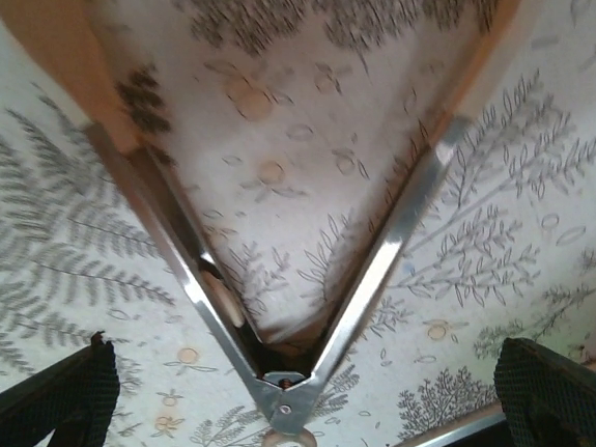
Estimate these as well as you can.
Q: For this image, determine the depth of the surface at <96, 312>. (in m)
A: 0.164 m
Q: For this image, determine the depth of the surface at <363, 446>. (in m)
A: 0.192 m
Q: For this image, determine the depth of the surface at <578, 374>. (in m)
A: 0.073 m
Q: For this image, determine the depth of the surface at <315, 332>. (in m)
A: 0.168 m
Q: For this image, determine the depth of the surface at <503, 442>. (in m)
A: 0.180 m
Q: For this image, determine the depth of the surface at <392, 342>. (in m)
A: 0.170 m
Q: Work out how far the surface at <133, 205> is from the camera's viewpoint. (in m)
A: 0.137 m
